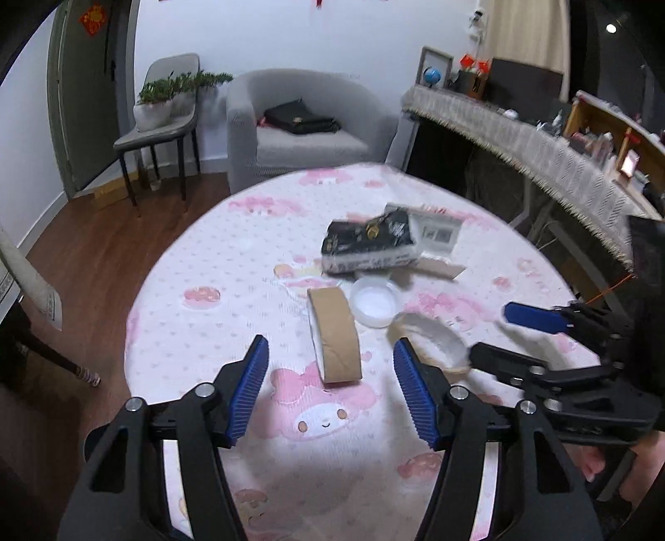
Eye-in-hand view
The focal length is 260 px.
Prompt: From point (x=310, y=125), how far is point (x=180, y=391) in cm? Return JSON.
Response: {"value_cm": 115.4}

Prompt: Quick one: depth of point (x=310, y=125) in cm? Return JSON.
Response: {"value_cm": 100.4}

Prompt: Need depth of point (x=355, y=356) from the camera. I need it in cm. Return JSON.
Response: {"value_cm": 13.0}

Prompt: Need to know the nearer one: point (x=180, y=391) or point (x=358, y=186). Return JSON.
Response: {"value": "point (x=180, y=391)"}

Prompt: Point (x=334, y=352) is how far from the camera in cm? Return JSON.
Response: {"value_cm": 13.0}

Prompt: I'd like the distance from the camera to point (x=365, y=95). I need it in cm. Return JSON.
Response: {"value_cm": 99.6}

